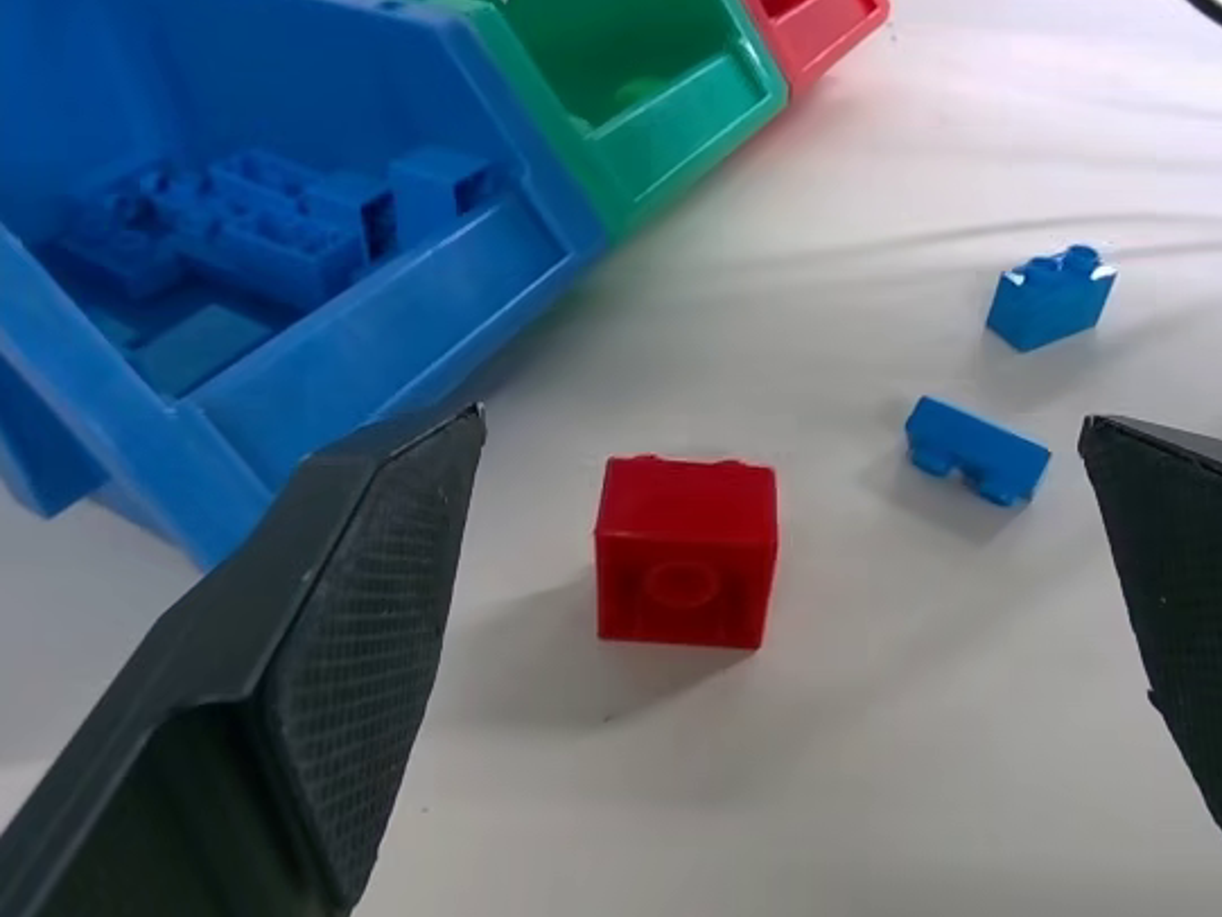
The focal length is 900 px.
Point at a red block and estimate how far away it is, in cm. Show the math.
Location: (685, 552)
Edge pixels: (678, 644), (693, 461)
Span in the image = sqrt((693 - 678)^2 + (644 - 461)^2) = 184 px
True span ≈ 3.4 cm
Distance = focal length * true span / span in the image = 900 * 3.4 / 184 = 16.6 cm
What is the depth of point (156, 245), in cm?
24.0
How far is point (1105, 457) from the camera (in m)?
0.099
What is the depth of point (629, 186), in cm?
24.2
